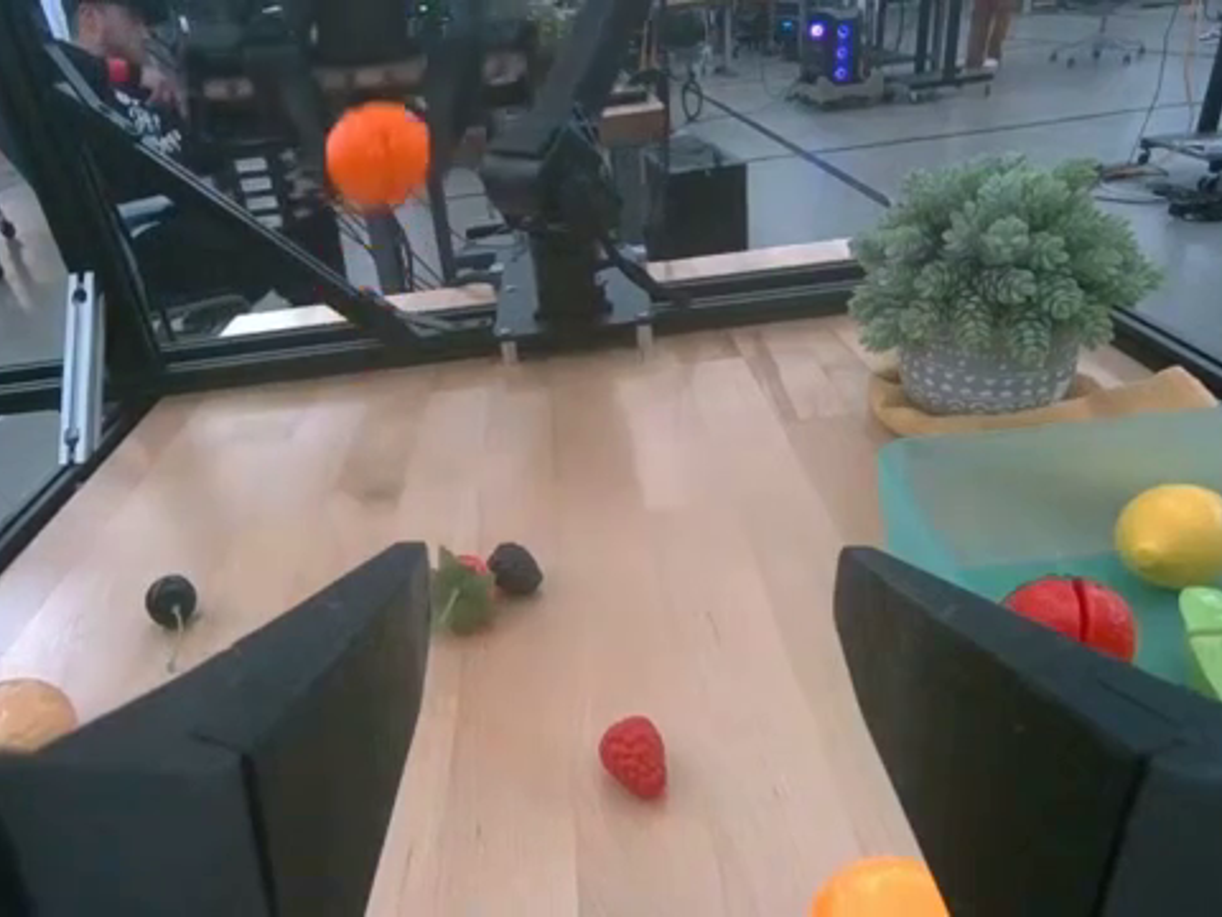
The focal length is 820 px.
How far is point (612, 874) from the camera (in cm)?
27.3
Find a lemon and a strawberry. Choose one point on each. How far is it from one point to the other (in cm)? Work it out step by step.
Lemon: pixel (1182, 533), depth ≈ 33.2 cm
Strawberry: pixel (632, 742), depth ≈ 29.8 cm
Difference across the image ≈ 23.9 cm
Depth difference = 33.2 − 29.8 = 3.4 cm
Distance = √(difference across the image² + depth difference²) = √(23.9² + 3.4²) = 24.1 cm
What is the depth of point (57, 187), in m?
0.596
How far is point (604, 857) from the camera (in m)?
0.279
